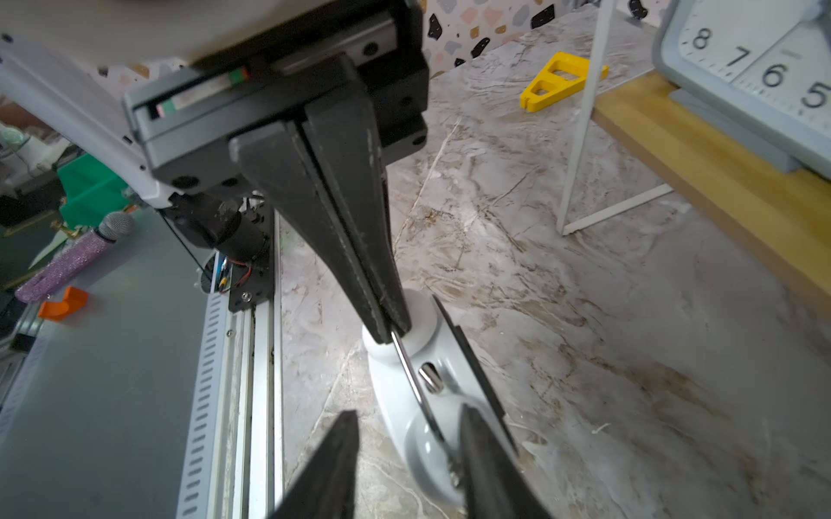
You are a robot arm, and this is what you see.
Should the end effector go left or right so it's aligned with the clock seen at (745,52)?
right
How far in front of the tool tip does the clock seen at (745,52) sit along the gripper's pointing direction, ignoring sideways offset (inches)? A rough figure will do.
5 in
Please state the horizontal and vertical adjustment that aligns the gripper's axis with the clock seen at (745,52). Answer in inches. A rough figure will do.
right: 8 in, then up: 4 in
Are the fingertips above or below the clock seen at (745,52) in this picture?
below
